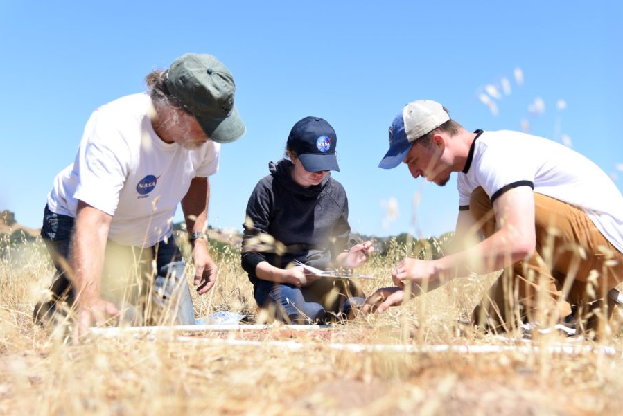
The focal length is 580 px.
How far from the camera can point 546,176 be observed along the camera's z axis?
11.2ft

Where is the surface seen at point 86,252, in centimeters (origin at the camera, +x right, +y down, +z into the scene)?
(-109, 21, 284)

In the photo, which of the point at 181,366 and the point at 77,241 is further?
the point at 77,241

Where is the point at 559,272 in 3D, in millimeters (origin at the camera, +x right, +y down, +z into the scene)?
(1513, 393, 3549)

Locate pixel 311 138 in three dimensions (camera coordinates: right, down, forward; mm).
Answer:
(0, -489, 4079)

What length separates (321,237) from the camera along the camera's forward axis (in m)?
4.60

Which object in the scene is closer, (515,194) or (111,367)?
(111,367)

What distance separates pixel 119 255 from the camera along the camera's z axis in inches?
151

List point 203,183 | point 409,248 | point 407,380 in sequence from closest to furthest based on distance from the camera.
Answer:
point 407,380
point 203,183
point 409,248

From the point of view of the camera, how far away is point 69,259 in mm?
3260

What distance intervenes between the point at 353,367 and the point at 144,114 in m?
2.02

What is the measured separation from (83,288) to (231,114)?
50.2 inches

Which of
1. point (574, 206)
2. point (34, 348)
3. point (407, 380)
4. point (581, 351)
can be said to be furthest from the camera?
point (574, 206)

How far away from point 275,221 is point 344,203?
619 millimetres

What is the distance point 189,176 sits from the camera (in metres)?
3.78

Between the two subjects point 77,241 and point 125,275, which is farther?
point 125,275

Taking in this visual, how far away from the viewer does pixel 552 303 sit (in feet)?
9.45

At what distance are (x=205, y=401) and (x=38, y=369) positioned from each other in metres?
1.06

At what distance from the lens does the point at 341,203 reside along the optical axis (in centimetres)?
470

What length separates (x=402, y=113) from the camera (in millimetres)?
3407

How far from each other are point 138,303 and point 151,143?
0.96 m

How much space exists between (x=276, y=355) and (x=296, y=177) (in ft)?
6.96

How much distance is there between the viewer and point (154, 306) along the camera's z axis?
3.87 m
